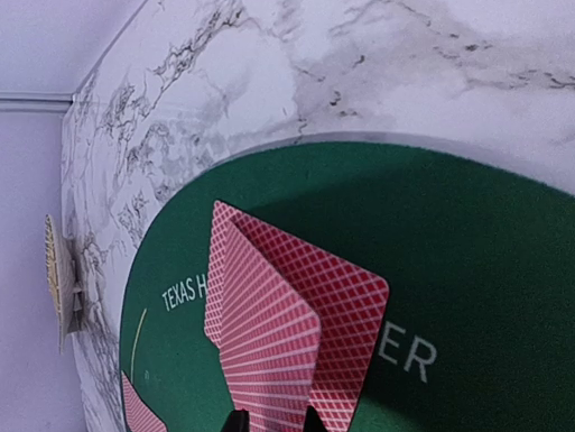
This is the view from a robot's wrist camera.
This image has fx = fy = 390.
> how far past the surface at (432,77) is the surface at (54,202), depth-wise
In centimetres, please.
51.9 cm
> how far is the surface at (9,165) from the surface at (54,202) in real life
In centimetres, please.
10.8 cm
> Can you tell me whether the surface at (452,287) or the surface at (9,165) is closer to the camera?
the surface at (452,287)
> What's the camera's distance to the surface at (299,99)? In centimetres, please.
12.1 cm
> Work out whether the surface at (39,148) or the surface at (214,319) is the more distant one.
the surface at (39,148)
